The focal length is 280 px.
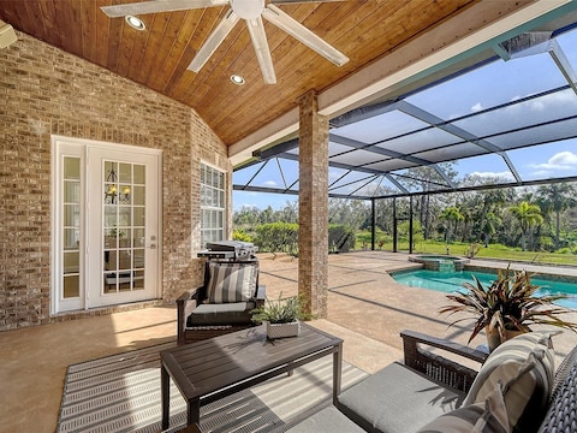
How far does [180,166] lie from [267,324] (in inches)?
141

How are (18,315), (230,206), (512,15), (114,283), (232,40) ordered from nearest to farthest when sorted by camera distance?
(512,15) < (232,40) < (18,315) < (114,283) < (230,206)

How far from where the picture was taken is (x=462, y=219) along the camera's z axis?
1301cm

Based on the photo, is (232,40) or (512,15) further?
(232,40)

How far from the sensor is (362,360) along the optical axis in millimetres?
2820

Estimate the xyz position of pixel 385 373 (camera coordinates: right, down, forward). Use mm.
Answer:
(609, 980, 1760)

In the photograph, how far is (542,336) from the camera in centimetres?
120

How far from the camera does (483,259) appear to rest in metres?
11.1

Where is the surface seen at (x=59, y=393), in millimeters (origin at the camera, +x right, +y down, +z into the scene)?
(-1854, 1438, 2325)

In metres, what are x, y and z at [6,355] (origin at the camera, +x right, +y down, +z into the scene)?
(-2.89, 1.43, 2.95)

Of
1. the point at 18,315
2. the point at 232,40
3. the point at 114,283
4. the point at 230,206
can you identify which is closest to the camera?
the point at 232,40

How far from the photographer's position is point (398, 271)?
8507 millimetres

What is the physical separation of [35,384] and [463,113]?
250 inches

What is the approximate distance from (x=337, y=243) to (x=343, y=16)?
36.9ft

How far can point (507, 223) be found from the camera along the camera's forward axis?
12775 millimetres

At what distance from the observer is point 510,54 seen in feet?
8.93

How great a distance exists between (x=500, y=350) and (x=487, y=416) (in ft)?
1.62

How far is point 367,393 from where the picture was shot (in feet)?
5.12

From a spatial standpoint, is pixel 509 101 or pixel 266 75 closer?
pixel 266 75

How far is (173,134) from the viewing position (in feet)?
15.9

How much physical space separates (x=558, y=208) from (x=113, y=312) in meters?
16.0

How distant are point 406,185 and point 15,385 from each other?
13.0m

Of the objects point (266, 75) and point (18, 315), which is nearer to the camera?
point (266, 75)
